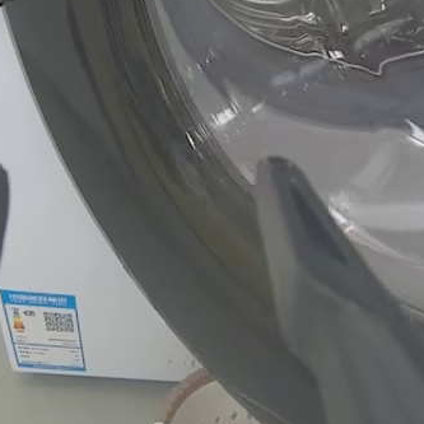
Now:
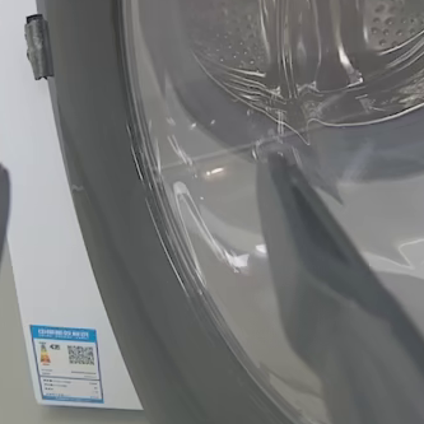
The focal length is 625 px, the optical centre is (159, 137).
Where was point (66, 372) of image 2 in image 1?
[43, 339]
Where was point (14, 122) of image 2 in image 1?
out of view
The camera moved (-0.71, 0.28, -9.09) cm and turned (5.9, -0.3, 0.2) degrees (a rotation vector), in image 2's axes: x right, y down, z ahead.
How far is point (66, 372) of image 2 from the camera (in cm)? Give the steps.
Same point in image 1: (43, 339)
Lens distortion: small
With the camera's turn undone = (43, 339) rotated by (-5.9, 0.3, -0.2) degrees = (43, 413)
Parallax in y = 413 - 372 = 41 px
Pixels from centre = 413 - 137 = 276 px
Depth = (focal length * move down - pixels from centre * move ahead) / parallax = (625 * 0.28 - 276 * (-9.09)) / 41 = (175 - (-2508.84)) / 41 = 2683.84 / 41 = 65.5 cm
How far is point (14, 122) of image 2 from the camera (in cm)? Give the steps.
Same point in image 1: out of view, so can't triangulate
Depth ≈ 51.4 cm
